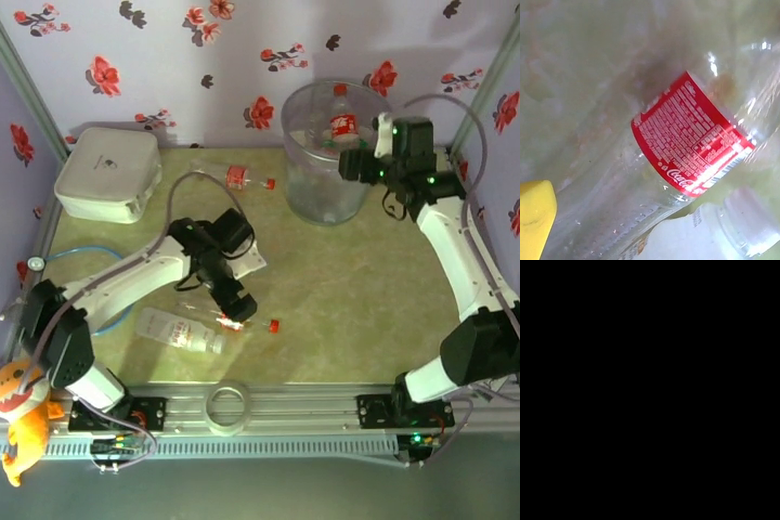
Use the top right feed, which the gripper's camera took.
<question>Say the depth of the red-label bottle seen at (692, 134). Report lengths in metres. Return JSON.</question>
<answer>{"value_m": 0.147}</answer>
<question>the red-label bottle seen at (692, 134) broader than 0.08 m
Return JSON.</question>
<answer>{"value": false}</answer>
